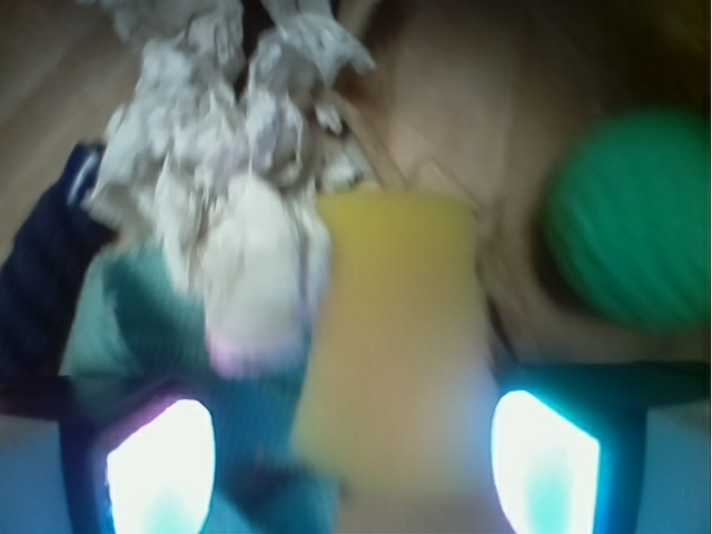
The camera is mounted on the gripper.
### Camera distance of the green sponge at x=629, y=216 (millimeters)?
I'd say 59 millimeters.

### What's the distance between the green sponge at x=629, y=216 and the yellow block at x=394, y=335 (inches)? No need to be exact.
Somewhere around 2 inches.

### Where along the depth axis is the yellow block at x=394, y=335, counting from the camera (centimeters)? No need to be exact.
The yellow block at x=394, y=335 sits about 6 centimeters away.

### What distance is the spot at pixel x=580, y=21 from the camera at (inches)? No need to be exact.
3 inches or so.

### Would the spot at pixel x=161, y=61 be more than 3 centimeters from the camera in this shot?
Yes.

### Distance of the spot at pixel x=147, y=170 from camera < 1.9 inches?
No.

